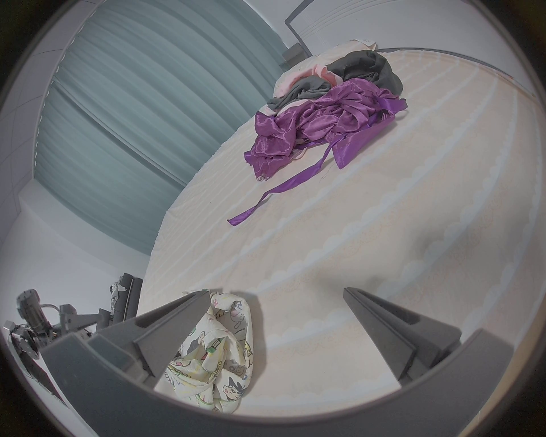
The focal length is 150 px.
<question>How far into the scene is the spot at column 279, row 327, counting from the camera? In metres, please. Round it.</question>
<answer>0.16 metres.</answer>
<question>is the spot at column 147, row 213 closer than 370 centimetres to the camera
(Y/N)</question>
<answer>Y</answer>
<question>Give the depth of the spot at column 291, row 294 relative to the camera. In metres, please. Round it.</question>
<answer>Estimated at 0.17 metres.</answer>
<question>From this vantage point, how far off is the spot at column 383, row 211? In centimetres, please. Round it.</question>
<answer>About 15 centimetres from the camera.</answer>
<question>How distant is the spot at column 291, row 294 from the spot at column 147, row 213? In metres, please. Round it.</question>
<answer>It comes to 2.18 metres.</answer>
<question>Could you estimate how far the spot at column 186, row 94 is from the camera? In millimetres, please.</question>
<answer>950 millimetres, roughly.</answer>
